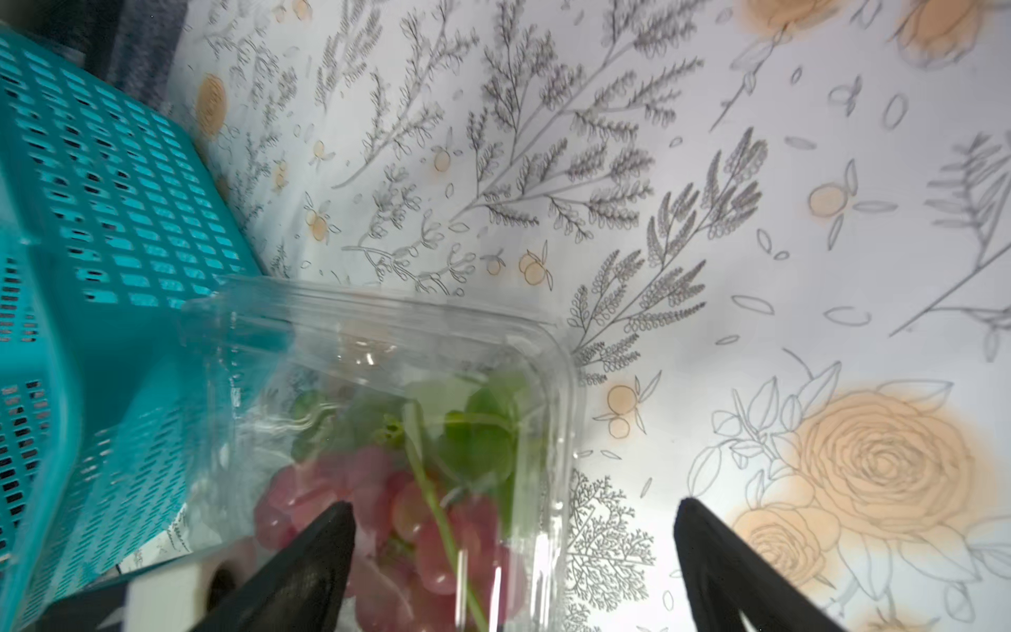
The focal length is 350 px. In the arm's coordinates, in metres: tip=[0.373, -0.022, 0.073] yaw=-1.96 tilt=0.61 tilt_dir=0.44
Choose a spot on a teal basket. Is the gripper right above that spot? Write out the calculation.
Teal basket: at (109, 219)
Going straight down, the gripper lands at: (579, 438)
Offset right in the picture ≈ -0.206 m
Offset up in the picture ≈ 0.088 m
Picture right, in the arm's axes = (cos(yaw), sin(yaw)) = (cos(-1.96), sin(-1.96)) = (-0.379, -0.925)
Picture up, in the arm's axes = (-sin(yaw), cos(yaw)) = (0.925, -0.379)
Move = offset right × picture right + offset up × picture up = -0.206 × (-0.379, -0.925) + 0.088 × (0.925, -0.379) = (0.159, 0.157) m
New position = tip + move = (0.373, -0.022) + (0.159, 0.157) = (0.532, 0.135) m
Distance to move = √(0.159² + 0.157²) = 0.223 m
Lined up (within 0.02 m)? 0.223 ≥ 0.02, so no
